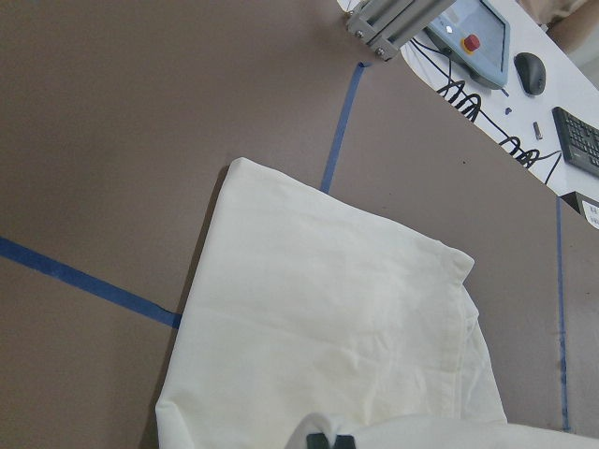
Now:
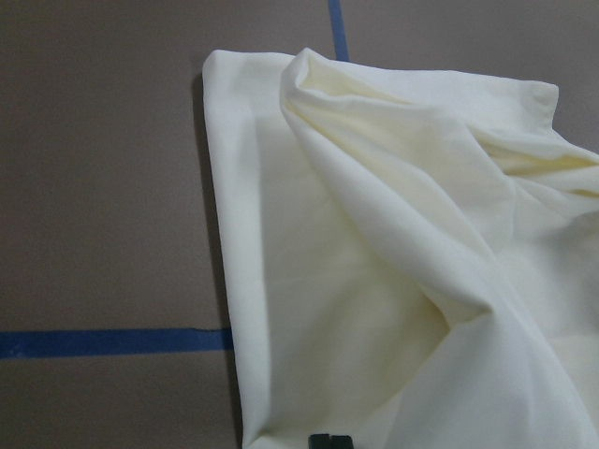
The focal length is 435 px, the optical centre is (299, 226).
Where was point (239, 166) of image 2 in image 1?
[227, 223]
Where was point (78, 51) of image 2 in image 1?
[163, 122]
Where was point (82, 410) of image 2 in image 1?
[76, 321]
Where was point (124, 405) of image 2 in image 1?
[99, 330]
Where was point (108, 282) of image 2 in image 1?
[121, 258]
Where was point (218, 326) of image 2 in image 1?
[174, 311]
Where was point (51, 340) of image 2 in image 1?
[77, 276]
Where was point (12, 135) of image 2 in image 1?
[107, 155]
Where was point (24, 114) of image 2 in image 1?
[118, 146]
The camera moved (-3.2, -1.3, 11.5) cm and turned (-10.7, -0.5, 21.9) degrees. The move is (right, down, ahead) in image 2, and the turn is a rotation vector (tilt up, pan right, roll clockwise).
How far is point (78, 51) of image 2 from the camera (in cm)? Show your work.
Match in image 1: (163, 122)
Lens distortion: small
Corrected for the turn = (163, 122) rotated by (10.7, 0.5, -21.9) degrees = (114, 96)
Parallax in y = 96 - 51 = 45 px
Pixels from centre = 96 - 226 = -130 px
Depth = (focal length * move down - pixels from centre * move ahead) / parallax = (435 * (-1.3) - (-130) * 11.5) / 45 = (-565.5 - (-1495)) / 45 = 929.5 / 45 = 20.7 cm
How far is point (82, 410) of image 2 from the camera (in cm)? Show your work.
Match in image 1: (76, 321)
Lens distortion: small
Corrected for the turn = (76, 321) rotated by (10.7, 0.5, -21.9) degrees = (124, 312)
Parallax in y = 312 - 410 = -98 px
Pixels from centre = 312 - 226 = 86 px
Depth = (focal length * move down - pixels from centre * move ahead) / parallax = (435 * (-1.3) - 86 * 11.5) / (-98) = (-565.5 - 989) / (-98) = -1554.5 / (-98) = 15.9 cm
